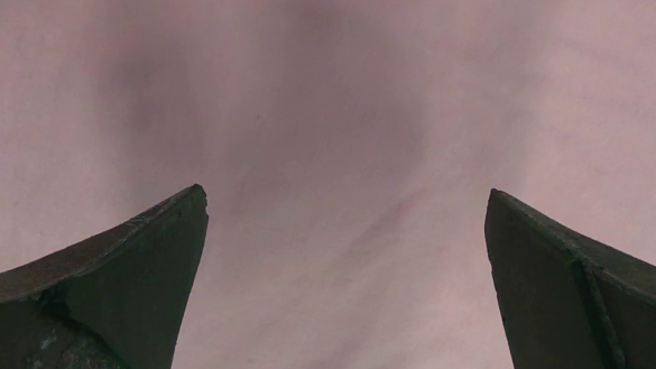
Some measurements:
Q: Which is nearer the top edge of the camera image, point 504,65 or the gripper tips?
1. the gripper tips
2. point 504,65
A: 2. point 504,65
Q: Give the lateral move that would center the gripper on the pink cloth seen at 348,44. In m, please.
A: 0.001 meters to the right
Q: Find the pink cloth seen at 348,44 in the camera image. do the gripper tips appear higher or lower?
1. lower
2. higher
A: 1. lower
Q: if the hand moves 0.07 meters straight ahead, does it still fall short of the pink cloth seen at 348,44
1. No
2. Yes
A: 1. No
